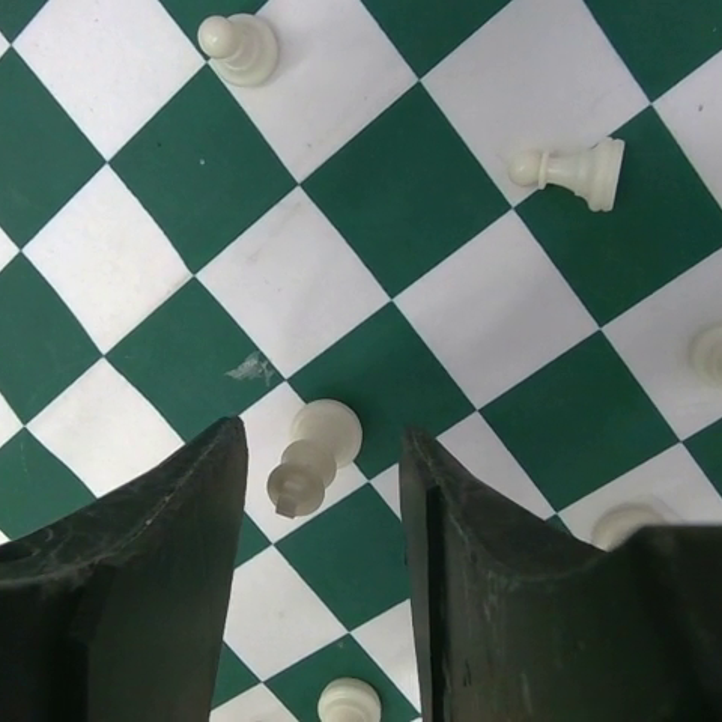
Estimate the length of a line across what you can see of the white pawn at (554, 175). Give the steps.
Physical size ≈ 2.4 cm
Edge pixels: (509, 175), (618, 175)
Apparent size = 618 − 509 = 109 px
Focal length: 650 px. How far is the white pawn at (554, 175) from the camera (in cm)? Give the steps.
Distance = focal length × physical size / apparent size = 650 × 2.4 / 109 = 14.3 cm
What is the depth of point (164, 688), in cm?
7.9
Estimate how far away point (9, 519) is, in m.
0.207
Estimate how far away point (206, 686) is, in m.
0.103
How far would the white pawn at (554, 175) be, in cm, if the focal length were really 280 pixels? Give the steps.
Distance = focal length × physical size / apparent size = 280 × 2.4 / 109 = 6.2 cm
